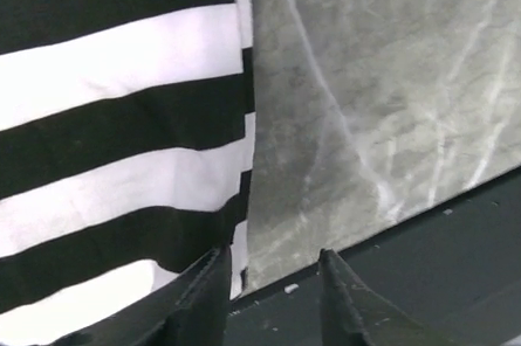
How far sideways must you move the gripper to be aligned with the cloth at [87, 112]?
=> left 55 millimetres
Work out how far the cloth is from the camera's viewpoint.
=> 136 millimetres
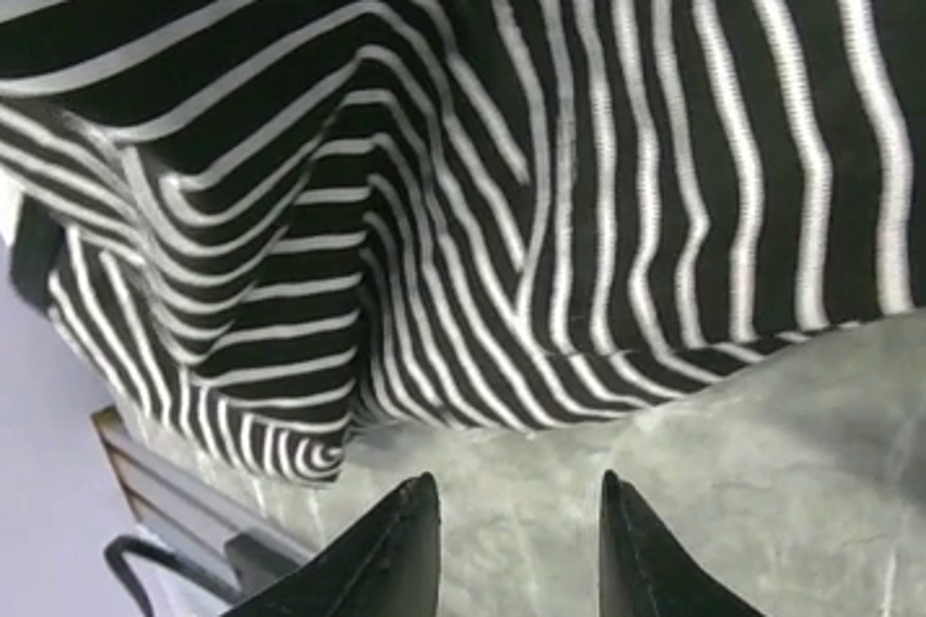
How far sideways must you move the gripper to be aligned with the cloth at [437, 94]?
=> left 17 millimetres
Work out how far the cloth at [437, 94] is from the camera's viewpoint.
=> 187 millimetres
